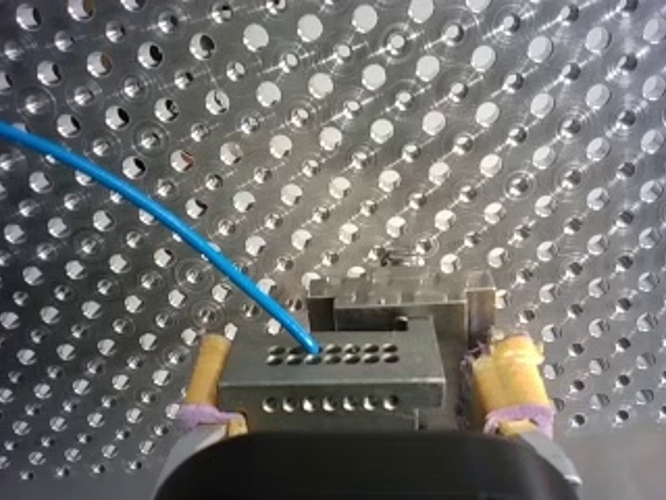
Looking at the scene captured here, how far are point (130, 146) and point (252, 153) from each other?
52mm

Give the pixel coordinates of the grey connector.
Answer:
(338,376)

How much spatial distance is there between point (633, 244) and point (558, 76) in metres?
0.09

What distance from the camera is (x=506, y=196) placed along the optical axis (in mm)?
271

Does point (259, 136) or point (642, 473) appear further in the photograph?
point (642, 473)

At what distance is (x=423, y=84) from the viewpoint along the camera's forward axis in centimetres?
25.2

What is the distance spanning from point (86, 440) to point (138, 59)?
20.4 centimetres

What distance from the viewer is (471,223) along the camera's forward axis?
27.7cm

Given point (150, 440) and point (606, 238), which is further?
point (150, 440)

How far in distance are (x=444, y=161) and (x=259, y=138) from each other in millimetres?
79

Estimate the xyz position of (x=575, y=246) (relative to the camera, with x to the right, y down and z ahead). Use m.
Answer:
(0.109, -0.001, 0.278)

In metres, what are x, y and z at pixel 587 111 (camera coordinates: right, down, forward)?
(0.104, -0.056, 0.253)

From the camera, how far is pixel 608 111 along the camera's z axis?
0.830ft

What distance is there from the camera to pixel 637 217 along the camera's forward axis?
0.27 metres

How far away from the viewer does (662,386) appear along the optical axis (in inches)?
12.03

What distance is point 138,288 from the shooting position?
30.0 centimetres

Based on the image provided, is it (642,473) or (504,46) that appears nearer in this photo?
(504,46)

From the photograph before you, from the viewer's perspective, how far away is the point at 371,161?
267 millimetres
